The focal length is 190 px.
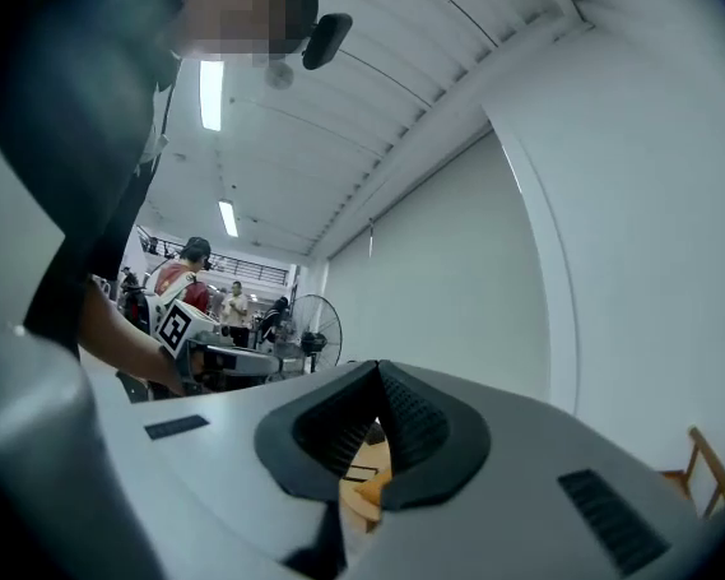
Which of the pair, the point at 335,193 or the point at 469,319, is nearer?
the point at 469,319

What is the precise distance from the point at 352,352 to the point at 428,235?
1651 millimetres

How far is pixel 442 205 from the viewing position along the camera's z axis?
4.320 ft

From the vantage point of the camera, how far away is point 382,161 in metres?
1.751

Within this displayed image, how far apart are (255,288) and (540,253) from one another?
501.1 cm

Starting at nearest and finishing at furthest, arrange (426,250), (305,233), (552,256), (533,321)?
1. (552,256)
2. (533,321)
3. (426,250)
4. (305,233)

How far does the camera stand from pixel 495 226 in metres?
0.925

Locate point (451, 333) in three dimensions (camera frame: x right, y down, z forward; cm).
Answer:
(55.4, 28.1, 112.8)

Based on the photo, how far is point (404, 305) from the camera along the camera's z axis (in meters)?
1.600

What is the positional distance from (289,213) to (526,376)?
341.8 cm

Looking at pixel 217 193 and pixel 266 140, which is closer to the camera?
pixel 266 140

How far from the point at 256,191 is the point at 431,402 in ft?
10.427

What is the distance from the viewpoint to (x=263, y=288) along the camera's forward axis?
4448 mm

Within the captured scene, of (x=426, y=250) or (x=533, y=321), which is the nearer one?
(x=533, y=321)

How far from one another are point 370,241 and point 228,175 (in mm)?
2152

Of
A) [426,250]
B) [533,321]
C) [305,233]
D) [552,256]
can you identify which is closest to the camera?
[552,256]

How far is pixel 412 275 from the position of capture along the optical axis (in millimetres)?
1562

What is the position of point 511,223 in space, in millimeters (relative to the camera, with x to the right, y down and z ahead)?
(809, -350, 832)

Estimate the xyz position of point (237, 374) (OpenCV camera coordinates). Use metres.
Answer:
(-0.155, 0.106, 0.213)

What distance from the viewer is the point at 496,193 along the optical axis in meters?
0.914

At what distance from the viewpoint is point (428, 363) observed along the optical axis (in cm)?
125.8

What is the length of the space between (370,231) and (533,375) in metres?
2.225

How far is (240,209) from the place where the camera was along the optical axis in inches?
112.14
